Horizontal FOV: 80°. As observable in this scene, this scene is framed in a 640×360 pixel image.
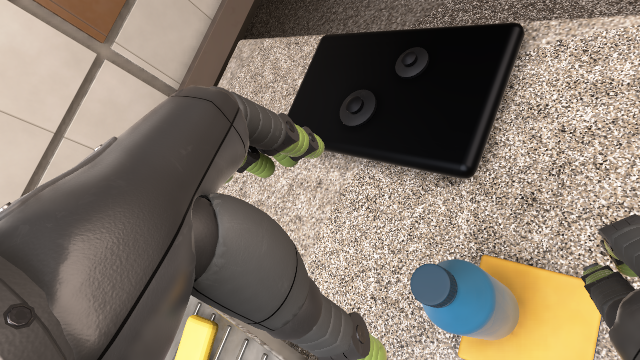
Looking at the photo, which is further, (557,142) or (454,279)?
(557,142)

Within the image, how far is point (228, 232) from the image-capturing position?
97 millimetres

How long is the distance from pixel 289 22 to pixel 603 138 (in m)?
2.17

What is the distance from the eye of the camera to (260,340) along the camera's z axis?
1.907ft

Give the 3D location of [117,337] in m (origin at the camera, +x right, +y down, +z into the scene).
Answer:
(-0.036, 0.028, 0.067)

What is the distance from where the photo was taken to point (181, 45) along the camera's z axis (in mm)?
1097

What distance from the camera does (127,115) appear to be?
1.03 meters

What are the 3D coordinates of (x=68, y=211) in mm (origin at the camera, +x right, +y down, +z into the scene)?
(-48, 6, 73)

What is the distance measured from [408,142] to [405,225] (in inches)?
4.94

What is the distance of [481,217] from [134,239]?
507 millimetres

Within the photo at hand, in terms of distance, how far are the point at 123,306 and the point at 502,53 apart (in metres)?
0.59

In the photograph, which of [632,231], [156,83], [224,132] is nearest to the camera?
[224,132]

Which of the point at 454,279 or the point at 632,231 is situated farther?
the point at 454,279

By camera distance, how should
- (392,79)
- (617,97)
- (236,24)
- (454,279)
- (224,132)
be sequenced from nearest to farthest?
(224,132) → (454,279) → (617,97) → (392,79) → (236,24)

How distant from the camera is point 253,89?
0.93 m

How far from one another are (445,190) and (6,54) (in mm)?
942

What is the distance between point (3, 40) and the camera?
32.04 inches

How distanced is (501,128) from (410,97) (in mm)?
144

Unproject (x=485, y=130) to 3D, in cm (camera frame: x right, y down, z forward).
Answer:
(22.8, -6.8, 52.5)

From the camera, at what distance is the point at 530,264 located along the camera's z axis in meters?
0.46

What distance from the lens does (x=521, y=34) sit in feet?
1.80

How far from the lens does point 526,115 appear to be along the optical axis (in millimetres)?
528
